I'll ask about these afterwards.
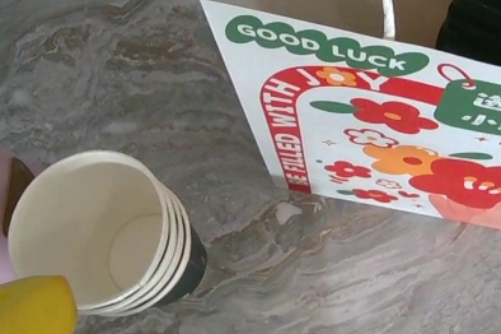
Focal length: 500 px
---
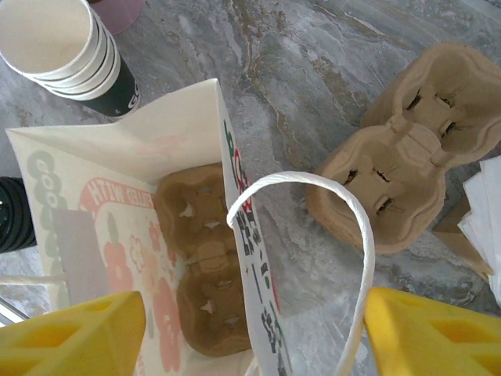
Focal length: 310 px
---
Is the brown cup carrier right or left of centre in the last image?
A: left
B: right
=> B
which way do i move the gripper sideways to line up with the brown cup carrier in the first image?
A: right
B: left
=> B
